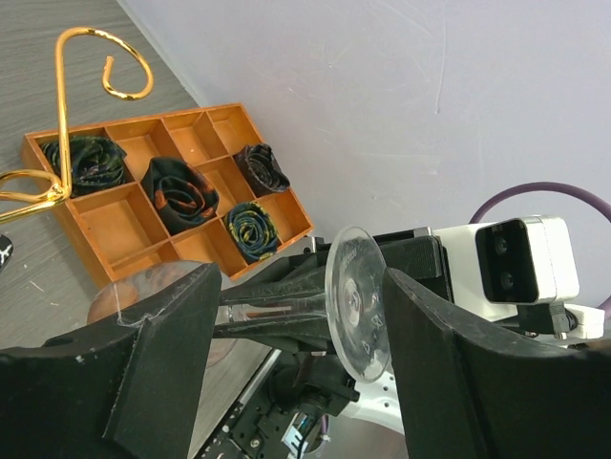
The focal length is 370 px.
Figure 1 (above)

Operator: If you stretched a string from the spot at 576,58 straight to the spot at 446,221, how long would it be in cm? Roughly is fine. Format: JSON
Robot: {"value_cm": 28}
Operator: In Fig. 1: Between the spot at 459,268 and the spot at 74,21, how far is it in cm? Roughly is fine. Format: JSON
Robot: {"value_cm": 65}
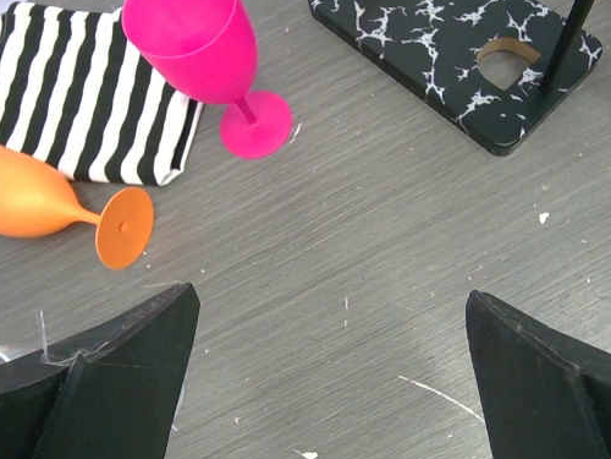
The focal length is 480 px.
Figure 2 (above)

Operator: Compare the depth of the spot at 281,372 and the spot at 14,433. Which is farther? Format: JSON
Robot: {"value": "spot at 281,372"}
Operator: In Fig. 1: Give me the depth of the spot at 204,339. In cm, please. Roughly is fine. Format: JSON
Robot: {"value_cm": 13}
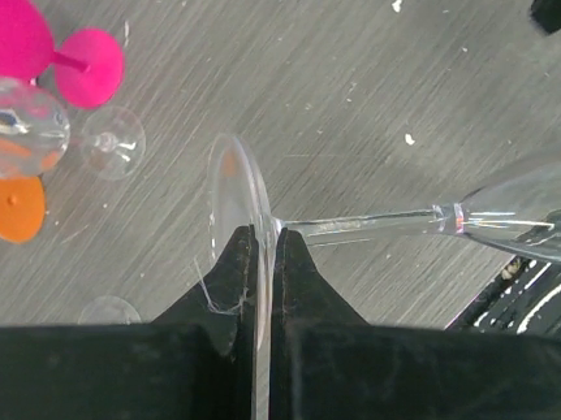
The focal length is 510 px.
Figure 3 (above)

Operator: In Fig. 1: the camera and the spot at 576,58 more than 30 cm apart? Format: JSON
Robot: {"value": true}
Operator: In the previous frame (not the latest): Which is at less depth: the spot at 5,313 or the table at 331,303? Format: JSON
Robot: {"value": "table at 331,303"}
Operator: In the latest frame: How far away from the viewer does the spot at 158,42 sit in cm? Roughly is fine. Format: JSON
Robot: {"value_cm": 45}
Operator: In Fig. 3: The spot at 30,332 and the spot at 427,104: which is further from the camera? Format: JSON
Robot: {"value": "spot at 427,104"}
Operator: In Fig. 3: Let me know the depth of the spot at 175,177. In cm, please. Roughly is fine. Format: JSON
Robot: {"value_cm": 45}
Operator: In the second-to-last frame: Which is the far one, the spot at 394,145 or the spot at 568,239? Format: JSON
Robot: {"value": "spot at 394,145"}
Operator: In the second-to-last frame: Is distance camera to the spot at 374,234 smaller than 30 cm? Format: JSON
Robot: {"value": false}
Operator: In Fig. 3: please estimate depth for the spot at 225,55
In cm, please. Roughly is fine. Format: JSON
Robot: {"value_cm": 43}
